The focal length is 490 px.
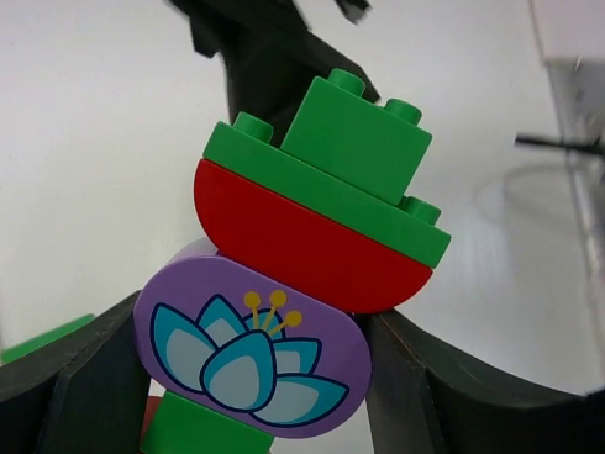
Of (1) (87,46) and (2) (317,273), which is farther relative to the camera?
(1) (87,46)

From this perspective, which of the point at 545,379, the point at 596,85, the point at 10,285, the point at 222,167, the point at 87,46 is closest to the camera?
the point at 222,167

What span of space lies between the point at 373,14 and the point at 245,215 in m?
0.423

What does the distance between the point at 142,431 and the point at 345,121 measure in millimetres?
97

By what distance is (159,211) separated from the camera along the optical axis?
14.91 inches

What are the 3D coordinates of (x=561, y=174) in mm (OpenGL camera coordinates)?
(206, 42, -396)

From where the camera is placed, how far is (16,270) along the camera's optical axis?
35.5 centimetres

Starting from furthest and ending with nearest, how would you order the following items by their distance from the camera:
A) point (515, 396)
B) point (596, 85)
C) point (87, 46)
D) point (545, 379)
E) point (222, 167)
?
point (87, 46)
point (596, 85)
point (545, 379)
point (222, 167)
point (515, 396)

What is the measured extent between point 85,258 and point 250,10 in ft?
0.888

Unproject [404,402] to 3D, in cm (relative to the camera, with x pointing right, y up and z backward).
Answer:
(2.0, -3.4, -9.4)

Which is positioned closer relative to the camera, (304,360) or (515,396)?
(515,396)

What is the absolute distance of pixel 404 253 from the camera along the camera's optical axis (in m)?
0.118

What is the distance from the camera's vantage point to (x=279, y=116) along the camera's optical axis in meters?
0.213

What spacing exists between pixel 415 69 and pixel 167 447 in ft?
1.317

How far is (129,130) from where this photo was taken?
41.4 cm

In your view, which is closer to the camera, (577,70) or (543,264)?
(543,264)

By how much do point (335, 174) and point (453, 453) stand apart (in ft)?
0.222

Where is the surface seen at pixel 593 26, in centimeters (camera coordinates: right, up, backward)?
(26.7, 18.4, -46.2)

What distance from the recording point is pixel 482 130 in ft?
1.364

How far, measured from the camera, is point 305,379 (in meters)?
0.122

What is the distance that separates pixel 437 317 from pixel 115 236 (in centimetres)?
24.8

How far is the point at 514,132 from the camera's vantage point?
41.4 centimetres

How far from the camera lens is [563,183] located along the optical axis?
393mm
